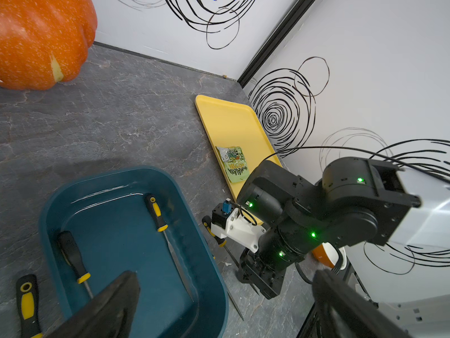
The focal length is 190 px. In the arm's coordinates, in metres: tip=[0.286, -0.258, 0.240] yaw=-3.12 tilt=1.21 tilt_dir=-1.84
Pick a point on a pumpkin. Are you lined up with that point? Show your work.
Pumpkin: at (25, 41)
Where the gripper would land if it went straight down: (119, 305)
Gap right in the image ≈ -0.198 m
Gap up in the image ≈ 0.233 m
Image right, in the arm's axes = (cos(yaw), sin(yaw)) = (cos(-3.12), sin(-3.12)) = (-1.000, -0.022)
Image up, in the arm's axes = (-sin(yaw), cos(yaw)) = (0.022, -1.000)
Move = gap right · image right + gap up · image up = -0.198 · (-1.000, -0.022) + 0.233 · (0.022, -1.000) = (0.203, -0.229) m
Target = tip + move = (0.286, -0.258) + (0.203, -0.229) = (0.489, -0.487) m
Length of the move = √(0.203² + (-0.229)²) = 0.306 m
Lined up (within 0.02 m)? 0.306 ≥ 0.02, so no
